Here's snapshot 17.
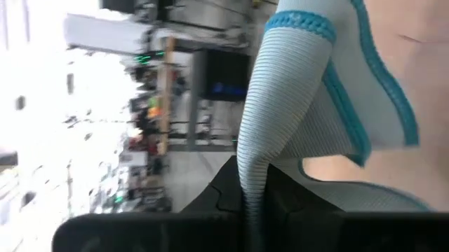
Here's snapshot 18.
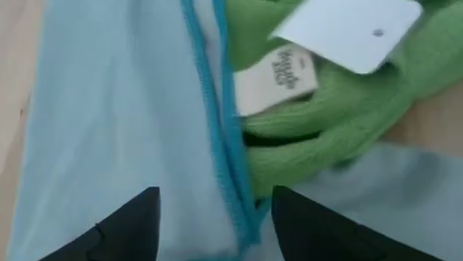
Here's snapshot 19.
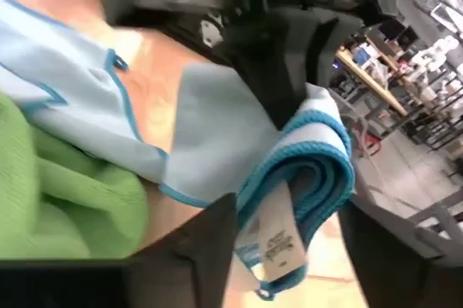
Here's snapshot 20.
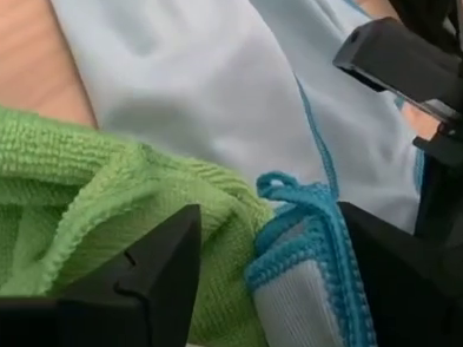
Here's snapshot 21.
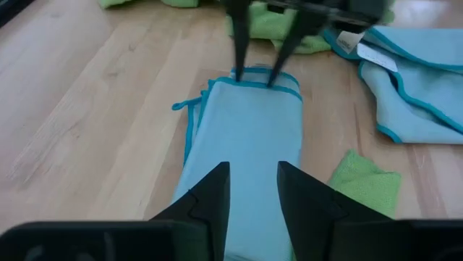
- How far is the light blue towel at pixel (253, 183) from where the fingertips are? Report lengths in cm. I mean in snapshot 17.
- It's 2.9 centimetres.
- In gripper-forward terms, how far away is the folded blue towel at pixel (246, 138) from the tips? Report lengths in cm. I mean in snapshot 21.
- That'd be 10.0 centimetres.
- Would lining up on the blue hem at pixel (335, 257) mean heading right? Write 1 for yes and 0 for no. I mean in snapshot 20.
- 1
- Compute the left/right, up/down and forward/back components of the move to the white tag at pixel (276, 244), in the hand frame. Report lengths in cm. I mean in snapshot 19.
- That's 0.5 centimetres to the left, 0.9 centimetres down and 1.4 centimetres back.
